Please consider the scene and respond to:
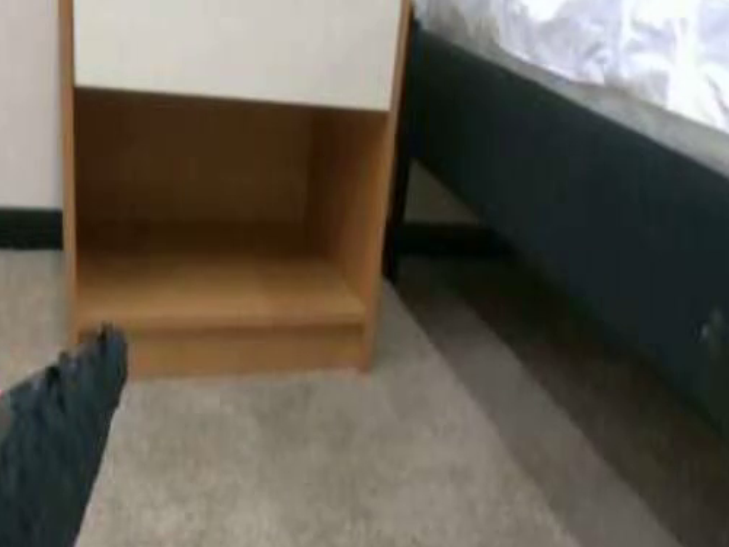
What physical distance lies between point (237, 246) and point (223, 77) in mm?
307

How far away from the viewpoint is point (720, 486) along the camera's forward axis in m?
0.905

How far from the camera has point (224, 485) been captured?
750mm

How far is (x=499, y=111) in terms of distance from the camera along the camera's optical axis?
915 millimetres

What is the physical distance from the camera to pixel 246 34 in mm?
794

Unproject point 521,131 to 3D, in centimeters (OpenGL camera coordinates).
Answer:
(19.2, 12.8, -87.0)

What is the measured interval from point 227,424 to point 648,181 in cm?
50.3

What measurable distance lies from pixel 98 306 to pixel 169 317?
87mm

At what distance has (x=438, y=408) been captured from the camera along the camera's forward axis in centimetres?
94.6

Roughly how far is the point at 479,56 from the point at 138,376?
556 mm

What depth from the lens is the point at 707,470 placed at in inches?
36.62

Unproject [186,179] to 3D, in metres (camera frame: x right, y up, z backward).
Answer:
(-0.280, 0.111, -1.136)

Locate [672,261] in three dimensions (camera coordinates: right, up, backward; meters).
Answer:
(0.282, 0.008, -0.646)

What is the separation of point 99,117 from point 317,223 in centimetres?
34.6

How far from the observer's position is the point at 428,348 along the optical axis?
1078 mm

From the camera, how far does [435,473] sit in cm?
82.8

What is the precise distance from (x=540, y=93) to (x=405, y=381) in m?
0.344

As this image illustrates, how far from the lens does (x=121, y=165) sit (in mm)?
1096

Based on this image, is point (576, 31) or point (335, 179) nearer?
point (576, 31)

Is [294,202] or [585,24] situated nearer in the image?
[585,24]

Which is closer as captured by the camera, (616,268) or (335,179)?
(616,268)
